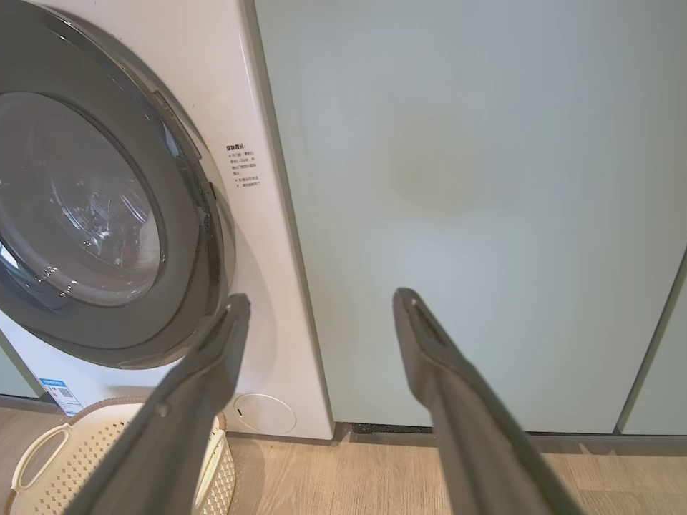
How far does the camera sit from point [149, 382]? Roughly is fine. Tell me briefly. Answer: Point [149, 382] sits 61 cm from the camera.
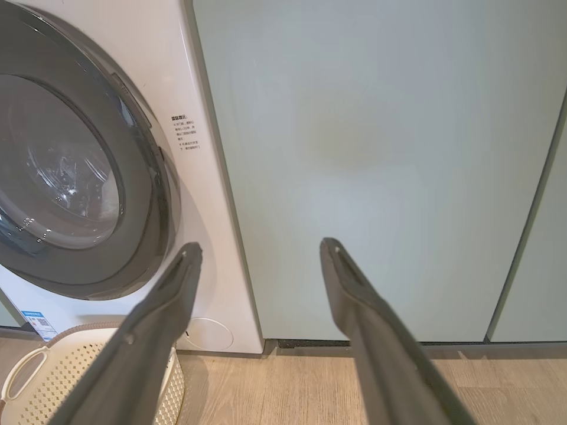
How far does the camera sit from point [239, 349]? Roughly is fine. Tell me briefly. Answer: Point [239, 349] sits 63 cm from the camera.
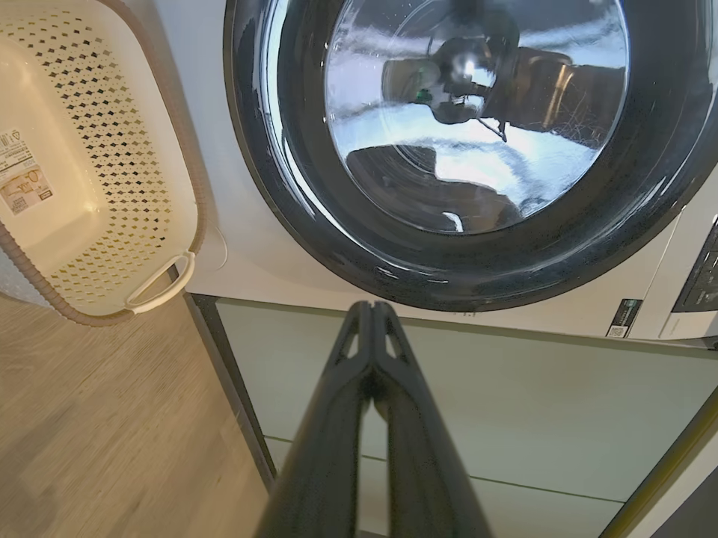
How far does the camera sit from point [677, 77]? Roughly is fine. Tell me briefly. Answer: Point [677, 77] sits 31 cm from the camera.
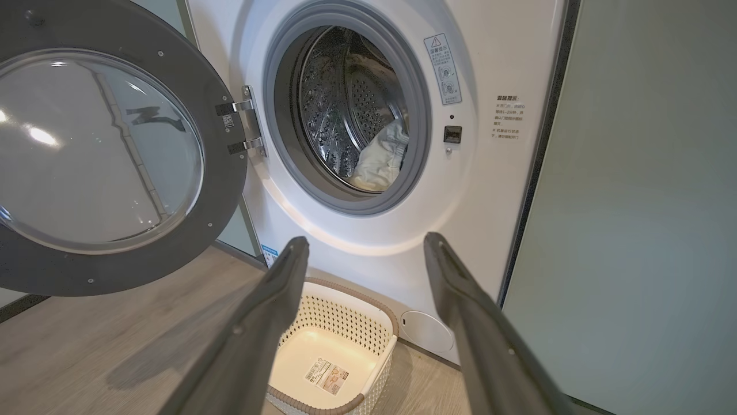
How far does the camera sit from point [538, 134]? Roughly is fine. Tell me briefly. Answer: Point [538, 134] sits 30 cm from the camera.
